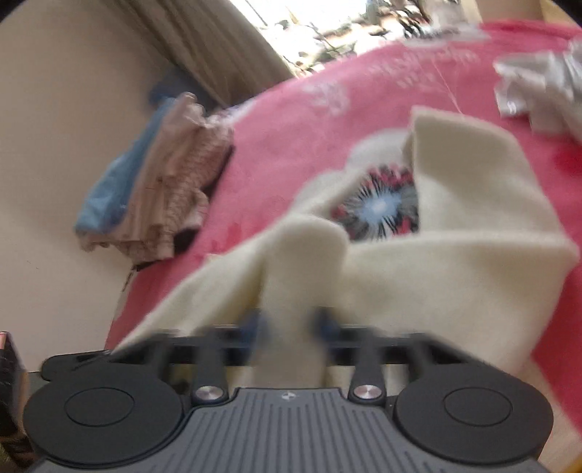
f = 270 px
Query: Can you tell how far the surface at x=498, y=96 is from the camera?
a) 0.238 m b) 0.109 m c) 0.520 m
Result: a
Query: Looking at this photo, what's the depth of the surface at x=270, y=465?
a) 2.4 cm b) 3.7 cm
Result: b
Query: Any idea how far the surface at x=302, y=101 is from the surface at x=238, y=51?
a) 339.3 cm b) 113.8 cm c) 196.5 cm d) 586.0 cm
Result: b
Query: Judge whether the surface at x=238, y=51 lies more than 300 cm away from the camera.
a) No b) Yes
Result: a
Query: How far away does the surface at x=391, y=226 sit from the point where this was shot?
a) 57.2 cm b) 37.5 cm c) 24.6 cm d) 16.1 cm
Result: c
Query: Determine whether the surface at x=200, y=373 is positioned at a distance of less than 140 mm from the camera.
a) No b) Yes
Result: b
